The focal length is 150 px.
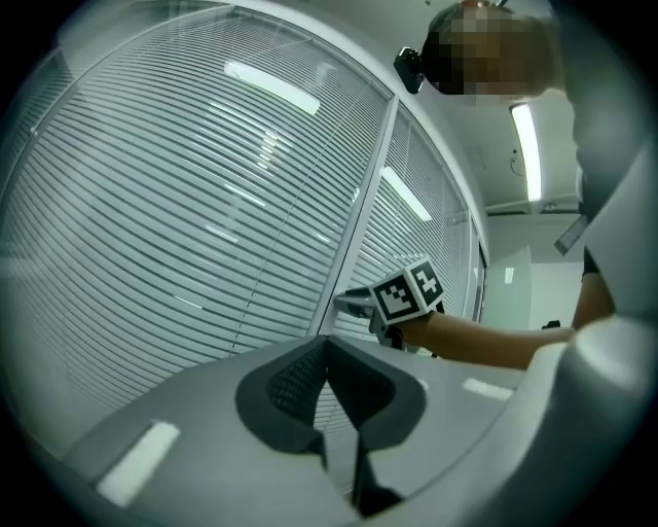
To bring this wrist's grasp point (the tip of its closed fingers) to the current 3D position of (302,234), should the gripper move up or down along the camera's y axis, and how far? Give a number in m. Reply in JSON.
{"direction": "up", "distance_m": 0.117}

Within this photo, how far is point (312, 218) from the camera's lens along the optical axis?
35.8 centimetres

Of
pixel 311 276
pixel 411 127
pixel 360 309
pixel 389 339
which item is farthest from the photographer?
pixel 411 127

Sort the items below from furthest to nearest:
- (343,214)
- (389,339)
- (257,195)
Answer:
(343,214) → (257,195) → (389,339)

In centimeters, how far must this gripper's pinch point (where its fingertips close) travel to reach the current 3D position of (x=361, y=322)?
34.5

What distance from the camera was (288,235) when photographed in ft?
1.076

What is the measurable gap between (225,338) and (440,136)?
5.688 ft

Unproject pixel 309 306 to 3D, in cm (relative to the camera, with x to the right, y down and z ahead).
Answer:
(-4.6, 10.2, 35.0)

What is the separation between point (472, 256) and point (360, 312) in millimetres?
1404

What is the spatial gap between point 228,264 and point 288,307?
0.150 m

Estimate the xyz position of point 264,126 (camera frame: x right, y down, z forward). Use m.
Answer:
(-0.159, -0.333, 0.291)

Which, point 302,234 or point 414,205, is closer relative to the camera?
point 302,234

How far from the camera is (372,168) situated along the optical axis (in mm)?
440

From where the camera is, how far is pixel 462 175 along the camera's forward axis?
1097 millimetres

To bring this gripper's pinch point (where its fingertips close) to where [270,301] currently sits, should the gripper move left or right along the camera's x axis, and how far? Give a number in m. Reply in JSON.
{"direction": "left", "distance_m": 0.129}

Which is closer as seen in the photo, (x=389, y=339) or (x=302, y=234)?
(x=389, y=339)

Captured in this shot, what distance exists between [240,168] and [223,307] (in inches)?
11.14

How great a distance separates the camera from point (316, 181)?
0.363 metres

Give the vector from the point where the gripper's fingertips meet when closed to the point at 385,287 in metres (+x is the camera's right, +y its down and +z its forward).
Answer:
(0.067, -0.019, 0.093)

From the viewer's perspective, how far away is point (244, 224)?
0.280 meters

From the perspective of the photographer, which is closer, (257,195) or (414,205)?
(257,195)

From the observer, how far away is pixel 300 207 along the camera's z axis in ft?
1.127

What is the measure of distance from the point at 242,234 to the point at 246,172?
13.5cm

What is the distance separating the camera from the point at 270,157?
30.4 centimetres

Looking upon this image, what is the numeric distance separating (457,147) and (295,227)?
77.31 inches

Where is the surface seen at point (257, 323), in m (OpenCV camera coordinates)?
(-0.146, 0.124, 0.285)

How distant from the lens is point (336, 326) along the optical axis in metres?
0.382
